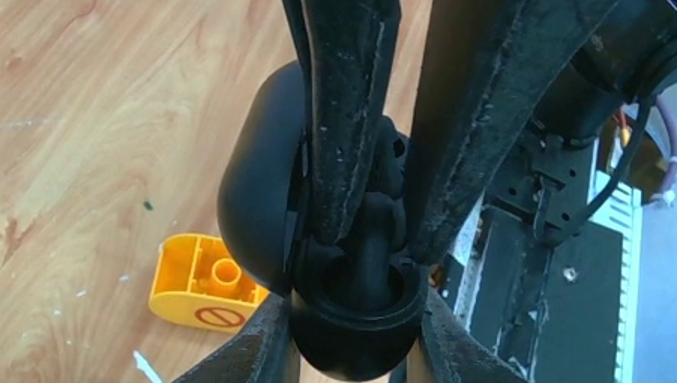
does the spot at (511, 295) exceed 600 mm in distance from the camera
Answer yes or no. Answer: No.
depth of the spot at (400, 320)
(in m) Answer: 0.106 m.
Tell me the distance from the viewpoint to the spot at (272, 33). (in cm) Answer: 44.6 cm.
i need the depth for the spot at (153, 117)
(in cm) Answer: 38.3 cm.
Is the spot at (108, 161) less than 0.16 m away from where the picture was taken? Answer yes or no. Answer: No.
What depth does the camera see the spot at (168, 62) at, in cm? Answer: 40.8 cm.
